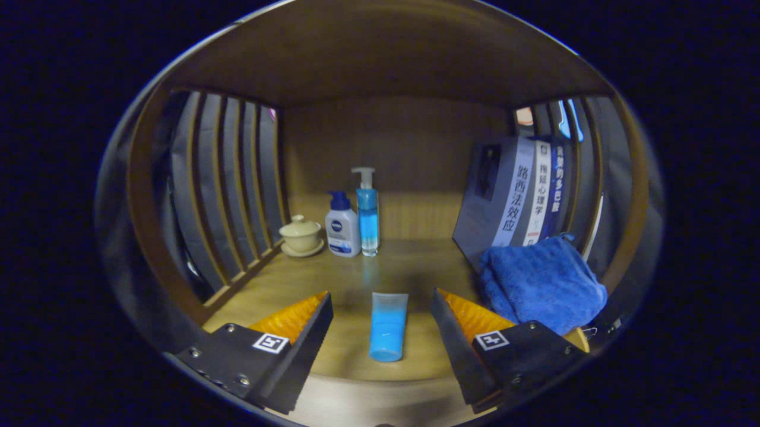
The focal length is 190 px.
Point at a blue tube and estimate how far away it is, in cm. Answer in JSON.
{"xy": [389, 303], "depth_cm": 20.8}
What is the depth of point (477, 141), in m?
0.35
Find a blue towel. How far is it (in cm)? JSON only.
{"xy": [539, 283], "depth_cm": 15.9}
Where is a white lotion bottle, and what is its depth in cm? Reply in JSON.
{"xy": [341, 220], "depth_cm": 33.1}
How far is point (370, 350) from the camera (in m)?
0.14
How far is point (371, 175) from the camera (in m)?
0.36
